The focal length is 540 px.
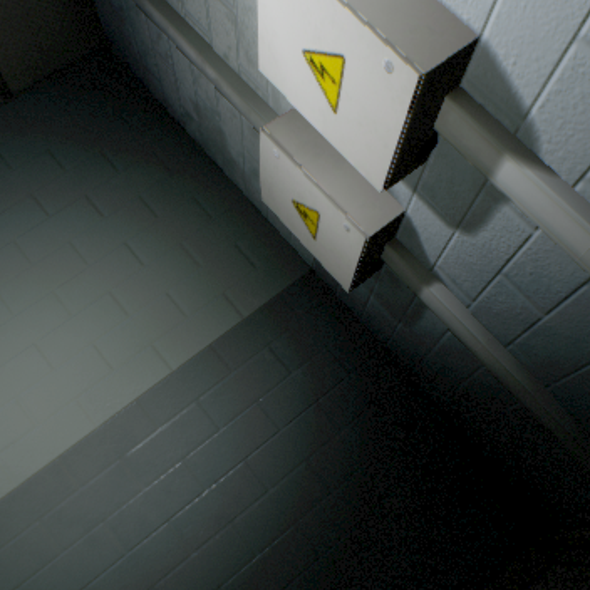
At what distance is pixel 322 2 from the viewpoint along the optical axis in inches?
48.7

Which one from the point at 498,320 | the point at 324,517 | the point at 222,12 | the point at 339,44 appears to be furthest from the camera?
the point at 324,517

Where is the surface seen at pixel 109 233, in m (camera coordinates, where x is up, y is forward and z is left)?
(0.27, 2.60, 0.89)

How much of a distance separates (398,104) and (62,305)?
1.82 metres

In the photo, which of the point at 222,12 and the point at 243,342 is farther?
the point at 243,342

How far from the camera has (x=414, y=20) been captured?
46.7 inches

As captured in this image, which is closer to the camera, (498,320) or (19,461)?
(498,320)

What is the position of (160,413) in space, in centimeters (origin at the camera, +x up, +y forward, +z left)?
(-52, 224, 58)

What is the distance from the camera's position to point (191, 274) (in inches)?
99.7

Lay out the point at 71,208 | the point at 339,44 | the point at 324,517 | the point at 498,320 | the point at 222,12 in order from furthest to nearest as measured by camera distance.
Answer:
the point at 71,208, the point at 324,517, the point at 222,12, the point at 498,320, the point at 339,44

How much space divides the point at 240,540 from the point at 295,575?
260mm

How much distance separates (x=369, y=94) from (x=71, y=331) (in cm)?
172

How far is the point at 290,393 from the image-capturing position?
7.57ft

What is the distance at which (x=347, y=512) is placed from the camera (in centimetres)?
210

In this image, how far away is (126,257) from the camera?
255cm

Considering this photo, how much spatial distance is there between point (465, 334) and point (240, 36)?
1223 mm

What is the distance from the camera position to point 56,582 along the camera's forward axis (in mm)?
1920

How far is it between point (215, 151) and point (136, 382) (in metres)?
1.18

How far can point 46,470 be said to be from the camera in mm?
2107

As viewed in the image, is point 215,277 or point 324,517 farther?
point 215,277

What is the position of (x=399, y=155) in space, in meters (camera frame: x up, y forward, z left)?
(0.31, 1.34, -0.24)

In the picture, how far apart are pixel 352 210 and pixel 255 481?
3.82 ft

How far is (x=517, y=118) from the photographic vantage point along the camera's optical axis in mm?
1209
